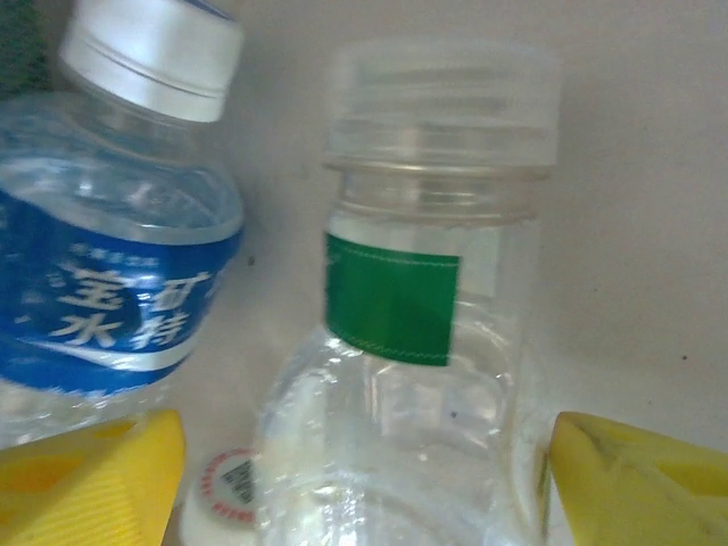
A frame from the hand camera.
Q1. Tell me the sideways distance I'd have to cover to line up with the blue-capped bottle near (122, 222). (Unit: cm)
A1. Just about 4.9 centimeters to the left.

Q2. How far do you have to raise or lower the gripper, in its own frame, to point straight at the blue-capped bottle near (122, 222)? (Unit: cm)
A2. Move the gripper 4.2 centimeters up.

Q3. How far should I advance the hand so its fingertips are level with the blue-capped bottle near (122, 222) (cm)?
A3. 1.3 centimeters along the approach axis.

